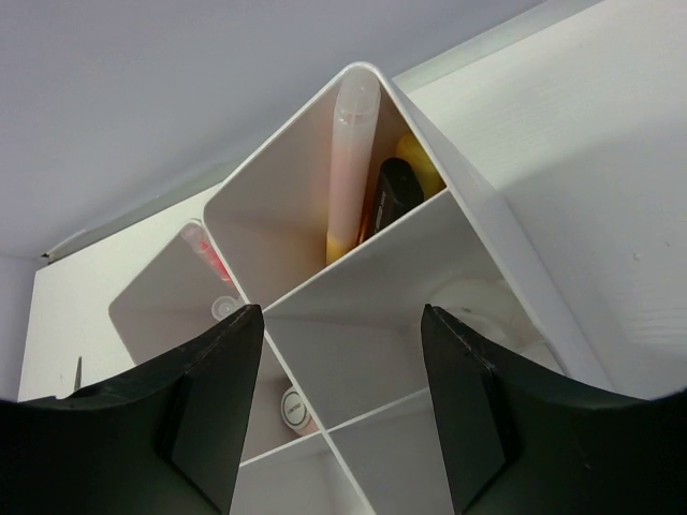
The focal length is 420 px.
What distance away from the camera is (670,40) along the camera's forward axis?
0.199 m

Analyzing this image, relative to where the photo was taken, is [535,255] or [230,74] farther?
[230,74]

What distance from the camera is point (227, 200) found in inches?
6.91

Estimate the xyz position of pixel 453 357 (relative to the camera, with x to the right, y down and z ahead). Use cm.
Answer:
(2.8, 2.6, 10.6)

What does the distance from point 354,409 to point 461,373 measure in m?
0.100

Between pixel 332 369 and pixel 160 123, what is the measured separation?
304 mm

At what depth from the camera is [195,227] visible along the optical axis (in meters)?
0.180

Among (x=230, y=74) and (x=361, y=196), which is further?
(x=230, y=74)

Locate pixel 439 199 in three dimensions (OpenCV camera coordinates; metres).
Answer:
(0.031, -0.018, 0.133)

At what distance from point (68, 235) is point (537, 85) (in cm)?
72.2

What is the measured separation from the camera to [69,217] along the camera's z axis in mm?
613

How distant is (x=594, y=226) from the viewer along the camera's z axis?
0.205m

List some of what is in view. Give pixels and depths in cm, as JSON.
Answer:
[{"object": "organiser box", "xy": [274, 230], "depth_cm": 19.9}]

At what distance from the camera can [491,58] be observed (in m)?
0.256

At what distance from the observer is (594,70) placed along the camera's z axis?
0.713ft

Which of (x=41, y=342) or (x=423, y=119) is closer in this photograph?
(x=423, y=119)

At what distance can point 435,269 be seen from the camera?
18.3 cm

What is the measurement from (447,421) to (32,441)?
9.5 centimetres
